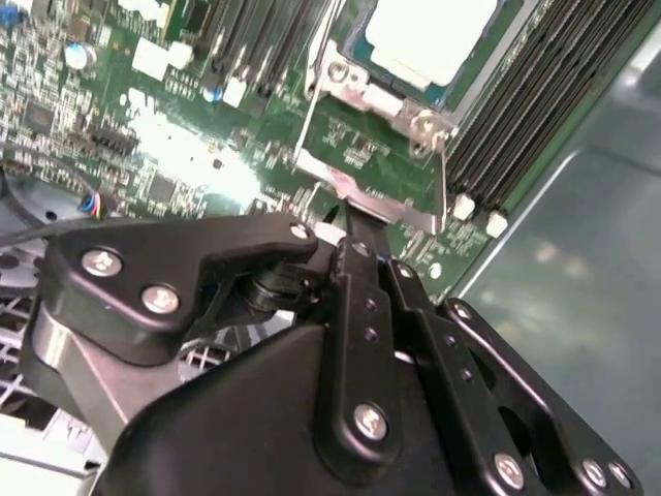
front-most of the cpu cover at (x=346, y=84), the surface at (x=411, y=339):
The surface at (x=411, y=339).
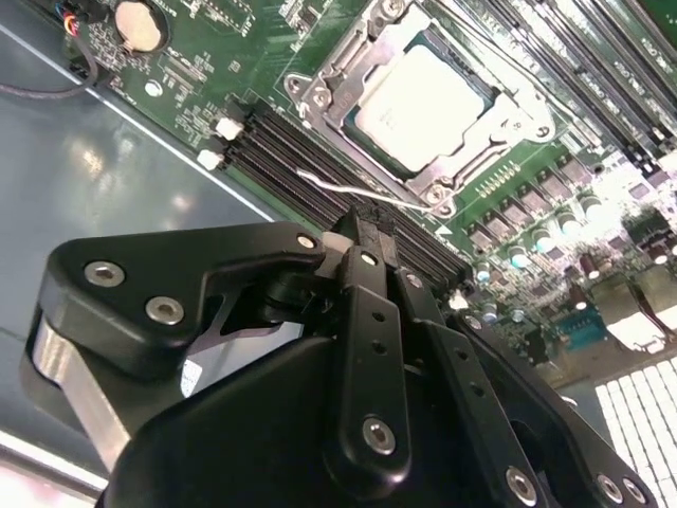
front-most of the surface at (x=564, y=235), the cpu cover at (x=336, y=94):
The cpu cover at (x=336, y=94).
